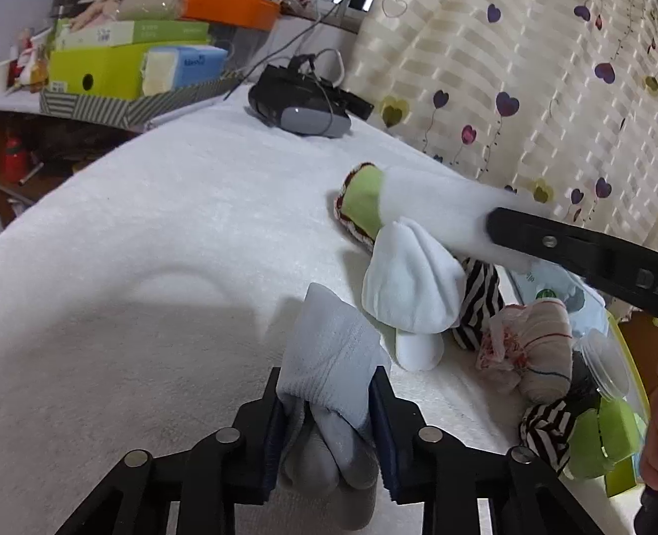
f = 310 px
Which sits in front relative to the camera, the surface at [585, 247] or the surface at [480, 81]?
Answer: the surface at [585, 247]
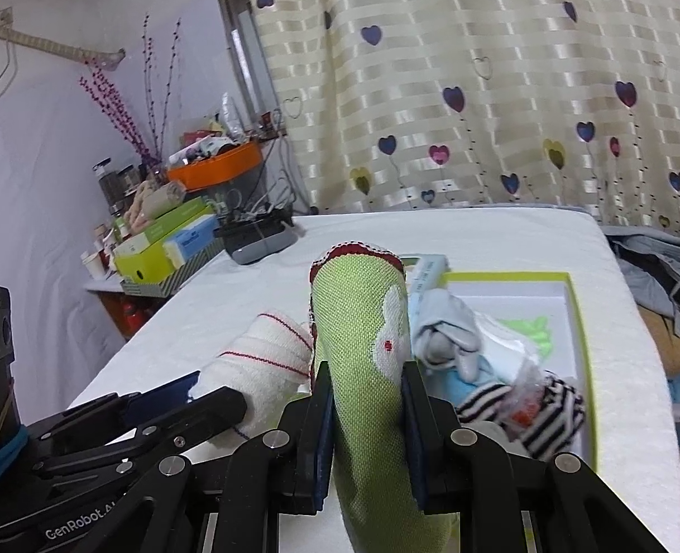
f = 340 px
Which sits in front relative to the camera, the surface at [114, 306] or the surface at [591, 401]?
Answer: the surface at [591, 401]
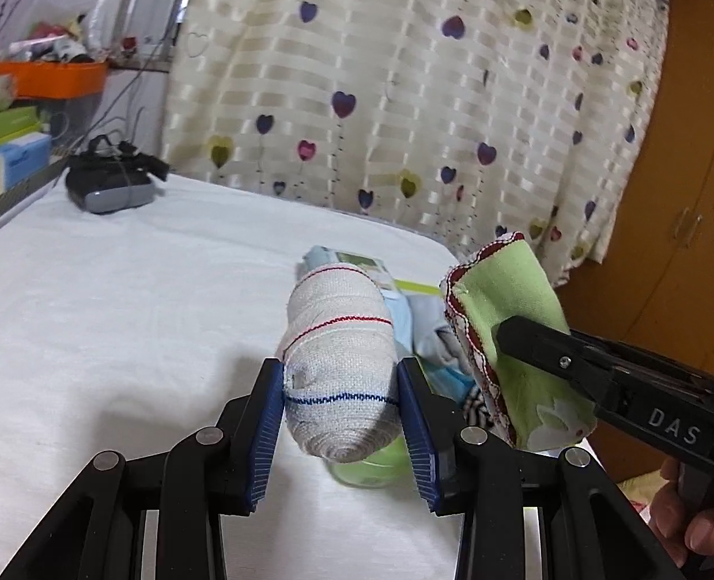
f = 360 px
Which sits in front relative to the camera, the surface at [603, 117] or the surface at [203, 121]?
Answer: the surface at [203, 121]
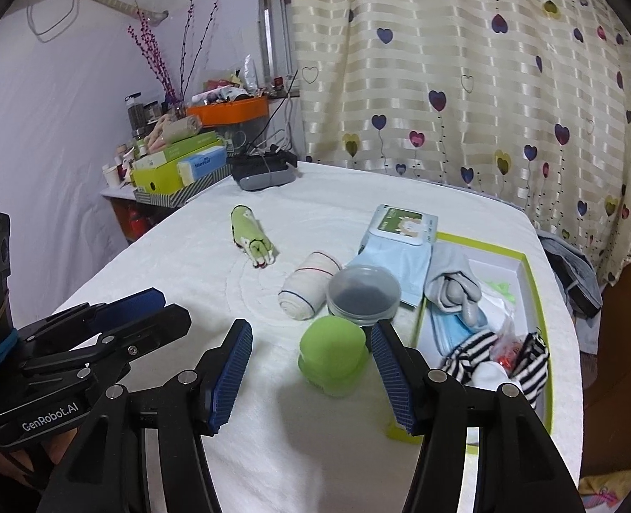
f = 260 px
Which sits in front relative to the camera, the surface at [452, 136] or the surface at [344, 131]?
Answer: the surface at [452, 136]
